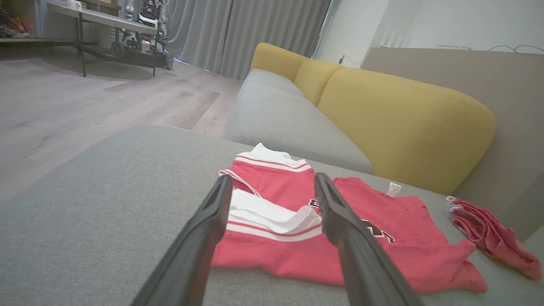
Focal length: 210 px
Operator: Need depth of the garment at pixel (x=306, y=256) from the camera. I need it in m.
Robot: 0.253 m
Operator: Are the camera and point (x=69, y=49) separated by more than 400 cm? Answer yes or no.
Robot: no
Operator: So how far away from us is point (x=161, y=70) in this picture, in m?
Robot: 2.506 m
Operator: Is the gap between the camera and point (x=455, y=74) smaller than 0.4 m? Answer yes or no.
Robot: no
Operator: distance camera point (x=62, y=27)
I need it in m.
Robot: 1.766 m
